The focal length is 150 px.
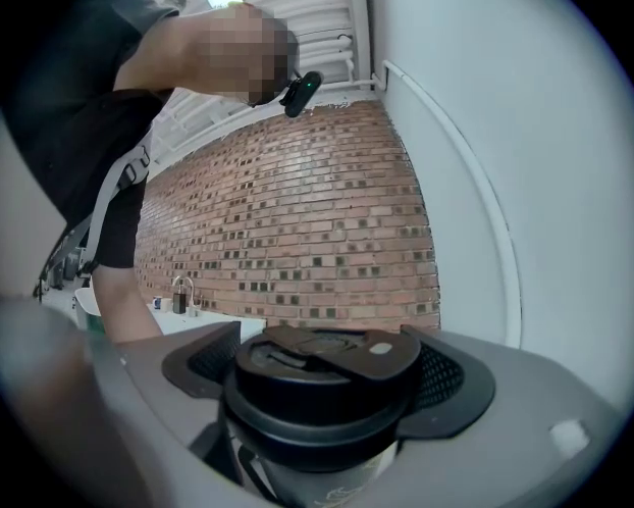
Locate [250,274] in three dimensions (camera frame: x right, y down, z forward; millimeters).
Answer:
(-363, 115, 803)

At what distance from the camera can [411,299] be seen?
24.59 inches

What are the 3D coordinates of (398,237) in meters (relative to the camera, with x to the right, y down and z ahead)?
(0.389, -0.080, 0.691)

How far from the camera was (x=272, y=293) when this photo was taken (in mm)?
757

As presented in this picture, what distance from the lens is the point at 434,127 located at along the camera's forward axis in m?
0.441

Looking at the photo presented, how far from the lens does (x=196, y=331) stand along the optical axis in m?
0.073

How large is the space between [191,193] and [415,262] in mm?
1746

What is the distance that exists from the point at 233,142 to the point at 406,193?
1.481 metres

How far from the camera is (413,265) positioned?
65.1 centimetres

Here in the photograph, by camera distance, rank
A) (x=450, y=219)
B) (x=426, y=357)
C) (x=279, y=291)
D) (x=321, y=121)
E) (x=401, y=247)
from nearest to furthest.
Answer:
(x=426, y=357) → (x=450, y=219) → (x=401, y=247) → (x=279, y=291) → (x=321, y=121)

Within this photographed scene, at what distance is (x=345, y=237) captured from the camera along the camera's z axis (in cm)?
74.3

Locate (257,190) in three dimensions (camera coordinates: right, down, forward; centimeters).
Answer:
(-38.5, -40.9, 91.9)

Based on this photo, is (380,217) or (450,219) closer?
(450,219)

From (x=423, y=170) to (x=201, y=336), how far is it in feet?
3.138

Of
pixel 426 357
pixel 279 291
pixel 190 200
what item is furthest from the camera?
pixel 190 200

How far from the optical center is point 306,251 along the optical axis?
76.7 centimetres

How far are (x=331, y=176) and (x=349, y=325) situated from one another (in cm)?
78.9

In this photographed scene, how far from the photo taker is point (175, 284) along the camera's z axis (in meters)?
0.926

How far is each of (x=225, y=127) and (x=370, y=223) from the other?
5.623 ft

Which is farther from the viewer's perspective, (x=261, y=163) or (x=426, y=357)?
(x=261, y=163)

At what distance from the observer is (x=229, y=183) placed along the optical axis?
0.997 m

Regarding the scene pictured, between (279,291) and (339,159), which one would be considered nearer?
(279,291)

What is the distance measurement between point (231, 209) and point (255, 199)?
0.185m
